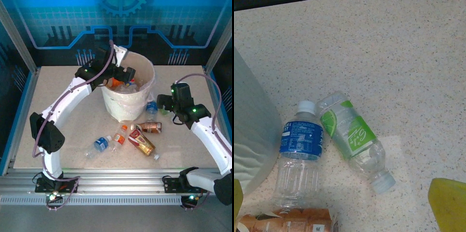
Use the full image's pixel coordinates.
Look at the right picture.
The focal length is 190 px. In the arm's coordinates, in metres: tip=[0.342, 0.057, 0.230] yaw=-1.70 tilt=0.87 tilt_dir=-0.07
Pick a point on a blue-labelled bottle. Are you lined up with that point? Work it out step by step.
Blue-labelled bottle: at (300, 145)
Going straight down, the gripper lands at: (345, 196)
Gap right in the picture ≈ -0.059 m
Gap up in the picture ≈ 0.066 m
Picture right, in the arm's axes = (cos(yaw), sin(yaw)) = (cos(-1.70), sin(-1.70)) = (-0.129, -0.992)
Picture up, in the arm's axes = (-sin(yaw), cos(yaw)) = (0.992, -0.129)
Move = gap right × picture right + gap up × picture up = -0.059 × (-0.129, -0.992) + 0.066 × (0.992, -0.129) = (0.073, 0.050) m
Goal = tip + move = (0.342, 0.057) + (0.073, 0.050) = (0.415, 0.107) m
Length of the move = √(0.073² + 0.050²) = 0.088 m
Lined up (within 0.02 m)? 0.088 ≥ 0.02, so no
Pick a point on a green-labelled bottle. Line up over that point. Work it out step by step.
Green-labelled bottle: at (353, 136)
Going straight down, the gripper lands at: (345, 196)
Gap right in the picture ≈ 0.015 m
Gap up in the picture ≈ 0.078 m
Picture right, in the arm's axes = (cos(yaw), sin(yaw)) = (cos(-1.70), sin(-1.70)) = (-0.129, -0.992)
Picture up, in the arm's axes = (-sin(yaw), cos(yaw)) = (0.992, -0.129)
Move = gap right × picture right + gap up × picture up = 0.015 × (-0.129, -0.992) + 0.078 × (0.992, -0.129) = (0.075, -0.025) m
Goal = tip + move = (0.342, 0.057) + (0.075, -0.025) = (0.417, 0.032) m
Length of the move = √(0.075² + (-0.025)²) = 0.079 m
Already lined up (within 0.02 m)? 0.079 ≥ 0.02, so no
